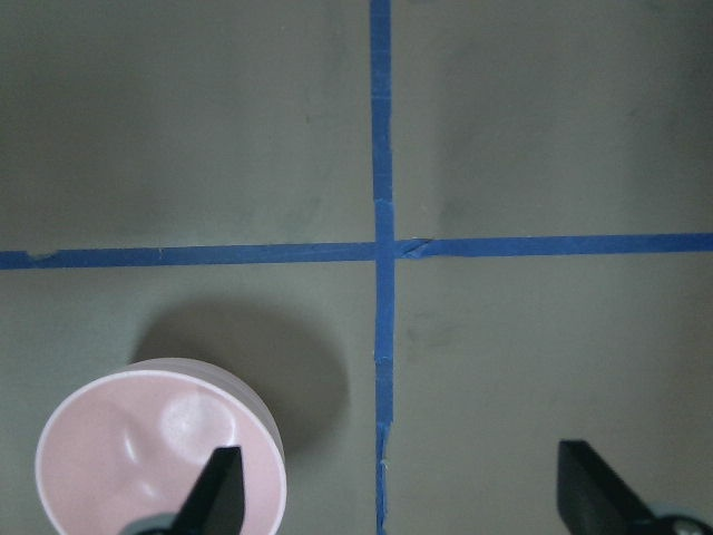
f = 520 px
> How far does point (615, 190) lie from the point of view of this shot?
about 26.6 centimeters
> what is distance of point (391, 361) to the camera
about 29.0 centimeters
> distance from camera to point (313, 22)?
about 24.6 centimeters
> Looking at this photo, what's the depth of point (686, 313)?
about 28.3 centimeters
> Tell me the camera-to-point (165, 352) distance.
about 29.0 centimeters
